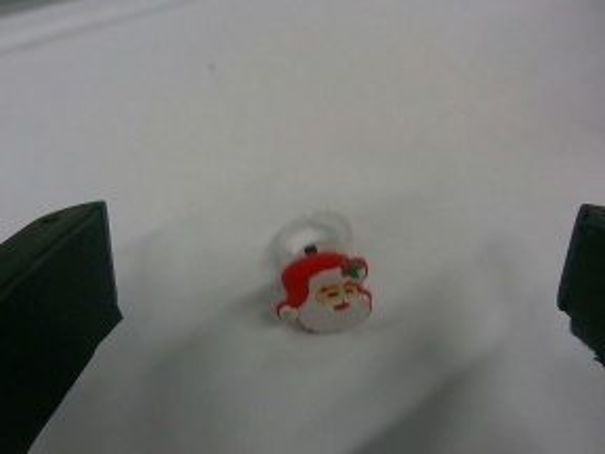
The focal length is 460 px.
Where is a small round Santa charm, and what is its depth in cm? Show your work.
Pixel: (326, 301)
Edge pixels: (282, 272), (366, 272)
Size in pixels = 366 - 282 = 84 px
Actual size ≈ 1.9 cm
Distance from the camera = focal length * actual size / size in pixels = 460 * 1.9 / 84 = 10.4 cm
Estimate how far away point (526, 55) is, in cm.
18.8
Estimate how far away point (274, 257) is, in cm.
12.9
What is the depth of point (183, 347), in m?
0.113
